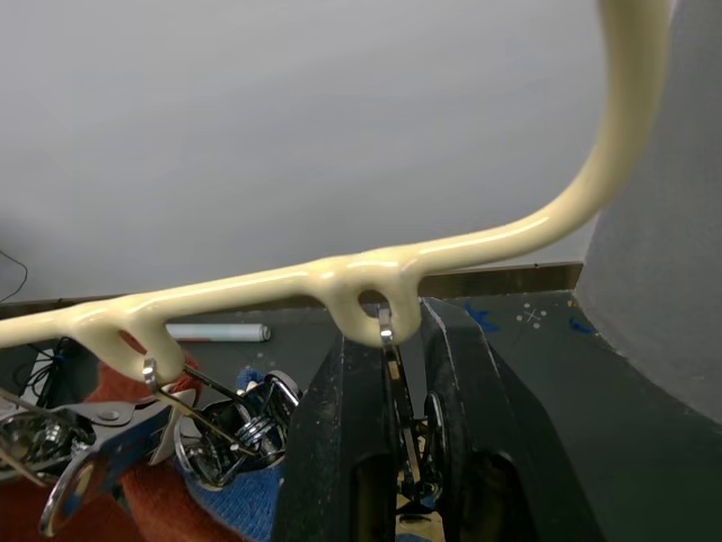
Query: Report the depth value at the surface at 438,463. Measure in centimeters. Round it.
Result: The depth is 7 cm.
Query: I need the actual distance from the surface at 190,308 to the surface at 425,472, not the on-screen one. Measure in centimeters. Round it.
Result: Straight line: 5 cm.
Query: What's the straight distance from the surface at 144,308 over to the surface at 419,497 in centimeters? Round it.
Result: Roughly 6 cm in a straight line.
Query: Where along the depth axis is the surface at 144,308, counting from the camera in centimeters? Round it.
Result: 8 cm, roughly.
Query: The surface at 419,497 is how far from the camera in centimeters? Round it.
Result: I'd say 7 cm.
